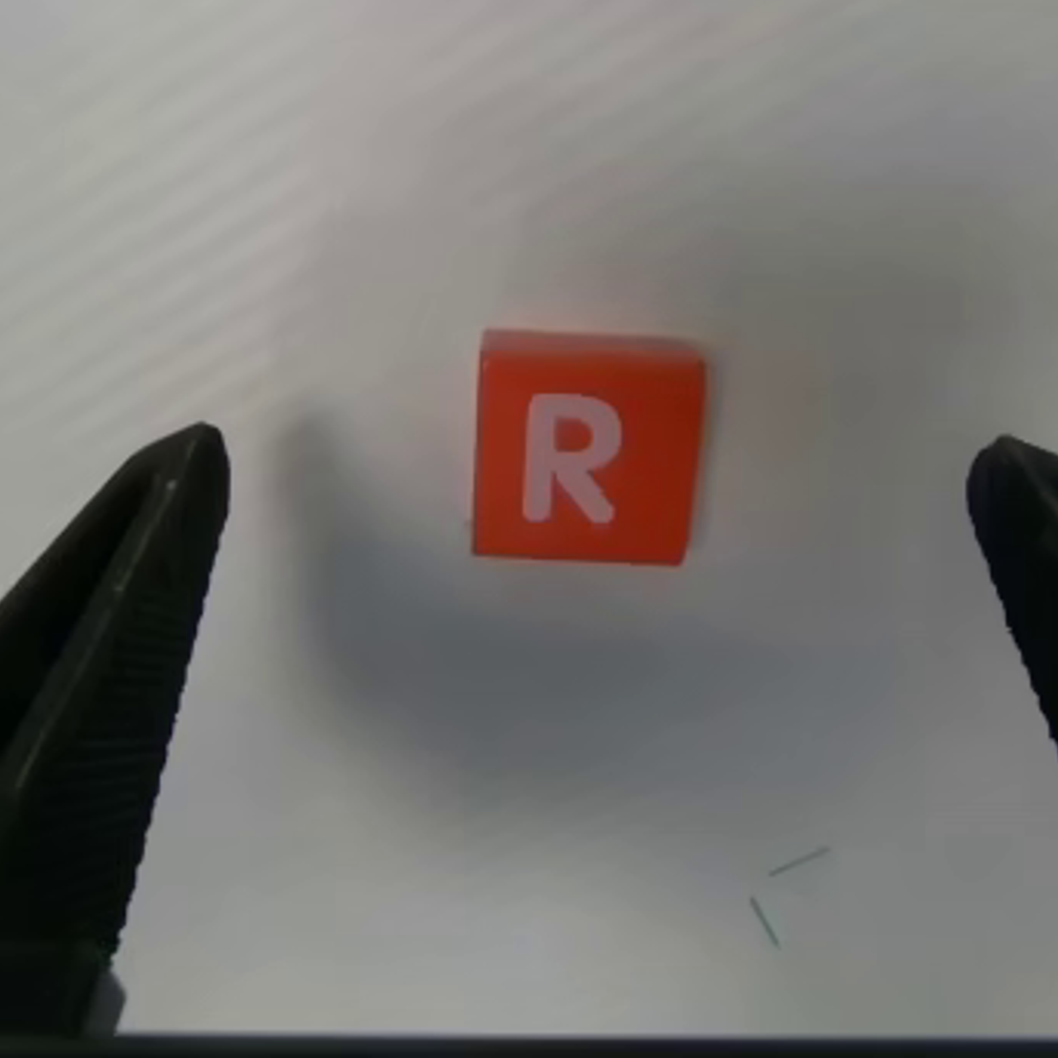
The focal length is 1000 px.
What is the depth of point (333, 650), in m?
0.158
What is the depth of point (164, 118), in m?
0.131
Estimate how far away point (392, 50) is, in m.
0.128
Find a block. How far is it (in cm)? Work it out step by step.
Position in the image: (588, 398)
Opposite edges: (583, 561), (595, 337)
Apparent size = √((595 − 583)² + (561 − 337)²) = 224 px
Physical size ≈ 3.0 cm
Depth = focal length × physical size ÷ apparent size = 1000 × 3.0 ÷ 224 = 13.4 cm
